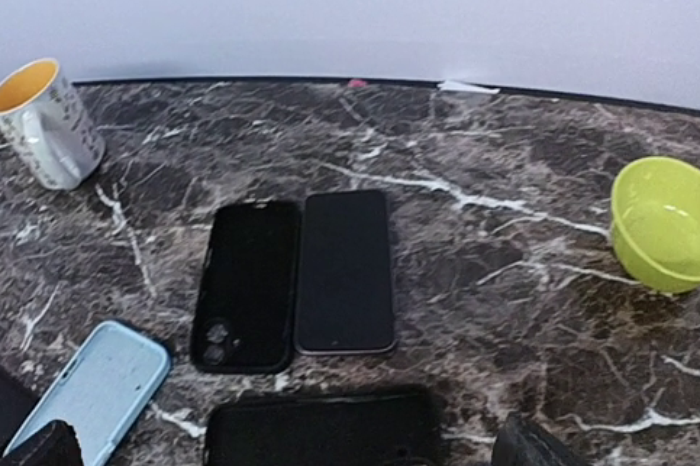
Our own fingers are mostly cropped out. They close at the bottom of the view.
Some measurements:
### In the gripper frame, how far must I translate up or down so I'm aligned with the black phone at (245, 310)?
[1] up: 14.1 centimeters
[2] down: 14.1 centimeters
2

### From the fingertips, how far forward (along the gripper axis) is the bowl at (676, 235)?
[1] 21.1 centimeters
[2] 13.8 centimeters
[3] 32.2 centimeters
1

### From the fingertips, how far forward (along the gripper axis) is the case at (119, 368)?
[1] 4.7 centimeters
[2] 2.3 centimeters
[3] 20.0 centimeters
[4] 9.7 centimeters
3

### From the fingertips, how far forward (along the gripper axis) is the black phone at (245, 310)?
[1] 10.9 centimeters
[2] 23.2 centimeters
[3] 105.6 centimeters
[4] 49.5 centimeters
2

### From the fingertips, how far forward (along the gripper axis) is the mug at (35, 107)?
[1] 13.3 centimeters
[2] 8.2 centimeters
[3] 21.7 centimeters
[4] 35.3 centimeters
4

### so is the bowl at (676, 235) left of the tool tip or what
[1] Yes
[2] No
2

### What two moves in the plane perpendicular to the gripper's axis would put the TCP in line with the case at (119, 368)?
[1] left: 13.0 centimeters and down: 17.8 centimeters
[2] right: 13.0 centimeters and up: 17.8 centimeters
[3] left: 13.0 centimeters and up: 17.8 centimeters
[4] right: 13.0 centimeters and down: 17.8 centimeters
1

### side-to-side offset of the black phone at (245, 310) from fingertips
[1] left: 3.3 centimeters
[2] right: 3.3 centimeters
1

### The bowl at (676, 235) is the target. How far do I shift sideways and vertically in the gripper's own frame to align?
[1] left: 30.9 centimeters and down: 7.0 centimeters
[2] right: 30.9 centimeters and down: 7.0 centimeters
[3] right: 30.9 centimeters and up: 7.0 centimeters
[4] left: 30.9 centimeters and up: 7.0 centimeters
2

